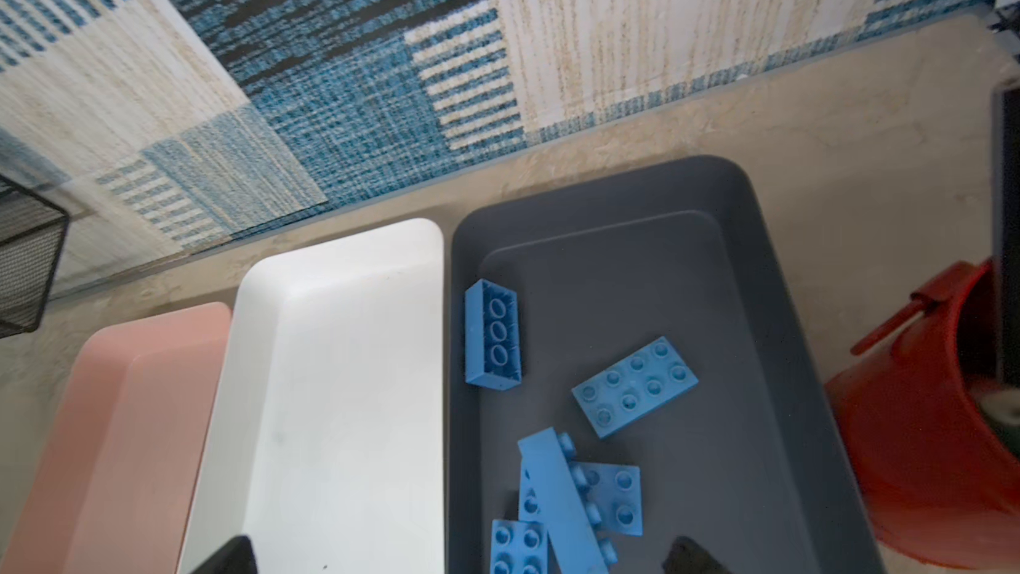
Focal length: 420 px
Looking at this image, is the blue lego near (646, 378) placed to the right or the left of the white tray near (322, 463)?
Right
which way should the pink tray near (92, 555) move sideways to be horizontally centered in the image? one word please.
Right
In the wrist camera image, which vertical direction is the pink tray near (92, 555) from the blue lego near (646, 378)? Reply with down or up.
Down
To head to the white tray near (322, 463), should the pink tray near (92, 555) move down or up in the image?
Up
